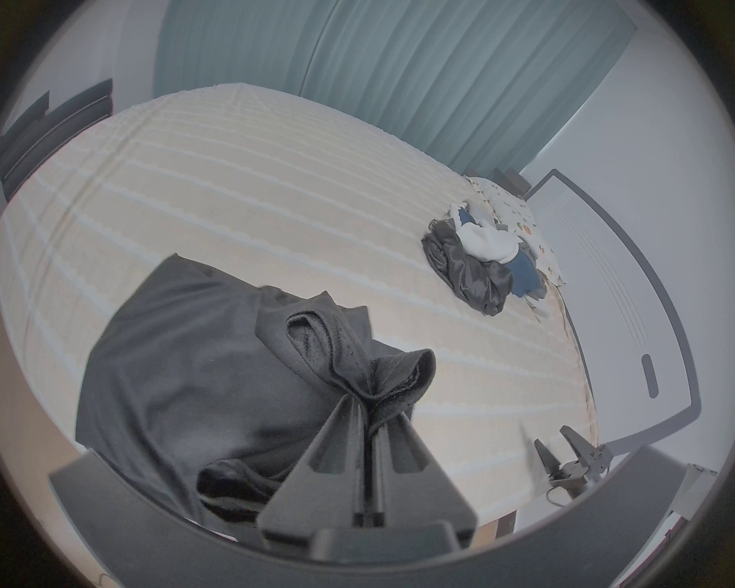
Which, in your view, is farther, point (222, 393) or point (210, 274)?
point (210, 274)

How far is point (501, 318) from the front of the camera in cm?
38.9

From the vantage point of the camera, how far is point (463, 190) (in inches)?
32.08

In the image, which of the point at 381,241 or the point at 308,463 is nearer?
the point at 308,463

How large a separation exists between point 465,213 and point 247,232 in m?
0.458

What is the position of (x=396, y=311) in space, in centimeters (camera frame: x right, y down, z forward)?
(4.1, 2.4, 27.2)

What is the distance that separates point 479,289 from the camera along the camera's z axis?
34.1cm

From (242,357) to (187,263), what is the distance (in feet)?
0.407

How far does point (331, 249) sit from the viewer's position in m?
0.280

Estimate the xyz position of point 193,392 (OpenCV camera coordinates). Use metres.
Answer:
(-0.141, 0.080, 0.118)

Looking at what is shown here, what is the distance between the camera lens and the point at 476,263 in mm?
362

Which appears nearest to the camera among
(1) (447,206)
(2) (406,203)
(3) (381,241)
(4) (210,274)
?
(4) (210,274)

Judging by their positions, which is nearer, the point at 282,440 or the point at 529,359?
the point at 282,440

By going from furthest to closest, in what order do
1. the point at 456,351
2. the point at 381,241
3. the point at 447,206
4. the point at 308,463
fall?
the point at 447,206
the point at 381,241
the point at 456,351
the point at 308,463

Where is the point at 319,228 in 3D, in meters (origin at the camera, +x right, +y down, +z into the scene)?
(-0.073, -0.101, 0.293)

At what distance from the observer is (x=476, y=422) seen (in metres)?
0.230

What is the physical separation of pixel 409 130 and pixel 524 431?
1633mm

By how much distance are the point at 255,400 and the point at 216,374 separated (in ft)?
0.133

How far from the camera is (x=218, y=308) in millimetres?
161

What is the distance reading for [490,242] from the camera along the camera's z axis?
0.368 metres

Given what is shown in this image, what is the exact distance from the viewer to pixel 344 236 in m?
0.305

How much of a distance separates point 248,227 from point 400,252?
0.246 m

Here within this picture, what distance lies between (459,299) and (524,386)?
23.0cm
